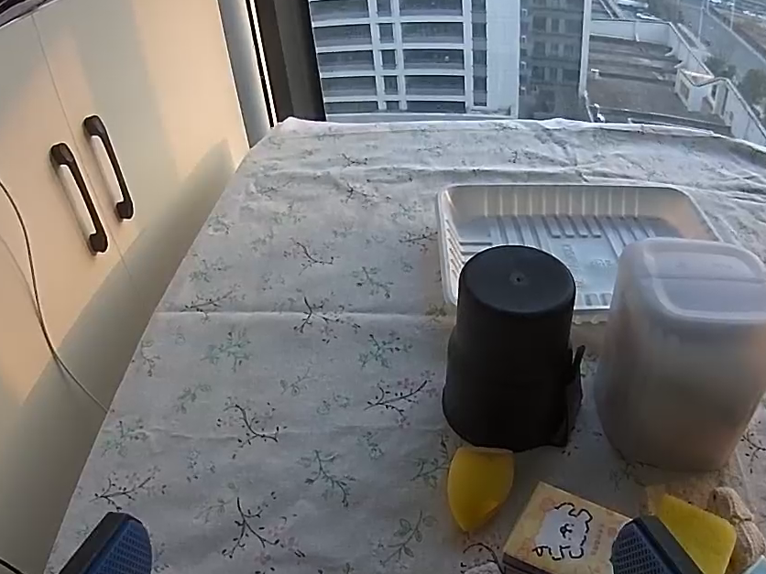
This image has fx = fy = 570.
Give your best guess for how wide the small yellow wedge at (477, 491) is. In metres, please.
roughly 0.037 metres
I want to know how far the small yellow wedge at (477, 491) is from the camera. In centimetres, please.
I'd say 32.1 centimetres.
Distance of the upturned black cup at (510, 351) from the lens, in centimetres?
Its depth is about 31.6 centimetres.
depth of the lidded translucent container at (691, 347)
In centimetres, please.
I'd say 27.8 centimetres.
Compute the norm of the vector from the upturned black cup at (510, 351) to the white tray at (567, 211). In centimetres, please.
Somewhere around 30.1 centimetres.
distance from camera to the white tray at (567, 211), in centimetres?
It's about 54.8 centimetres away.
